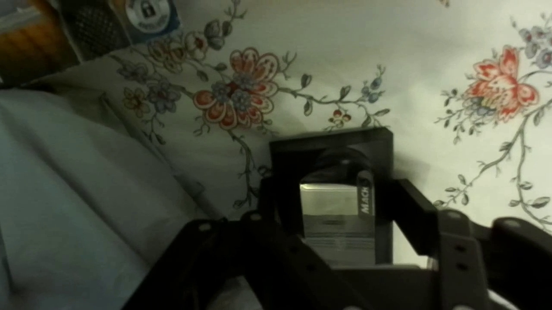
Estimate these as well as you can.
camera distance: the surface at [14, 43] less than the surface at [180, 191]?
yes
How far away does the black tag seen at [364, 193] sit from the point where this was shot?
137 mm
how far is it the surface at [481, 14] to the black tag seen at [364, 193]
86 mm
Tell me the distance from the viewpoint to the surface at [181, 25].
120 mm
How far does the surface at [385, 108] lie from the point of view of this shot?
141 mm
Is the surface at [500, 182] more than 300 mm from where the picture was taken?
no
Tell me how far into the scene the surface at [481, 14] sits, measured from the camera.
128 mm
